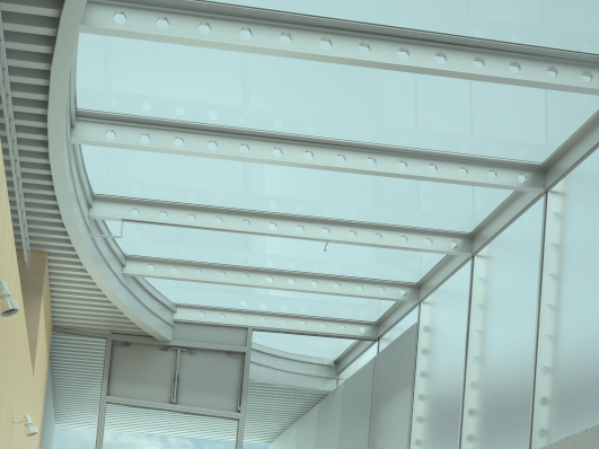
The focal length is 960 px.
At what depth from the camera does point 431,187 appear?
10.6m

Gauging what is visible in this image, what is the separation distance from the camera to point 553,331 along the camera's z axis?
9184mm

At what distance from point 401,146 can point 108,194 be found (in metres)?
3.13

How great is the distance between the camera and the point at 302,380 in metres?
14.2

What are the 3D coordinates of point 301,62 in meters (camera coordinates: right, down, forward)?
(0.00, -1.19, 8.52)

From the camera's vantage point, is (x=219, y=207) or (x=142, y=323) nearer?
(x=219, y=207)

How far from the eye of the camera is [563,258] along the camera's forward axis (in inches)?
369

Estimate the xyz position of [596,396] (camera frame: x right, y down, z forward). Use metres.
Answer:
(2.46, 1.37, 8.11)

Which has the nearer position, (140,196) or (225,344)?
(140,196)

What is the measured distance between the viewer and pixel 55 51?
7.31 meters

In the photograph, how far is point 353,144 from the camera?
9.72 m

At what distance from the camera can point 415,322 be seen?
519 inches

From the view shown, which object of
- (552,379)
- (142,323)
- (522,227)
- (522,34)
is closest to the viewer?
(522,34)

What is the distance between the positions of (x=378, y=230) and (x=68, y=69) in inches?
190

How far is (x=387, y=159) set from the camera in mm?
9818

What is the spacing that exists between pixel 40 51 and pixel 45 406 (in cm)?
693

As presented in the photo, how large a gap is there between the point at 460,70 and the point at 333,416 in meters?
6.98

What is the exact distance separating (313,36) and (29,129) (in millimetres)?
2402

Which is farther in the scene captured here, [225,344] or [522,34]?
[225,344]

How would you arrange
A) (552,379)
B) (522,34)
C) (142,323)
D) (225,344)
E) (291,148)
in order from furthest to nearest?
1. (225,344)
2. (142,323)
3. (291,148)
4. (552,379)
5. (522,34)

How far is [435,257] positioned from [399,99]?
3661 millimetres

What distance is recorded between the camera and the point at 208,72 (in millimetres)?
8650

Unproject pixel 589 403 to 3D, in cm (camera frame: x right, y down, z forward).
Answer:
(244, 144, 819)
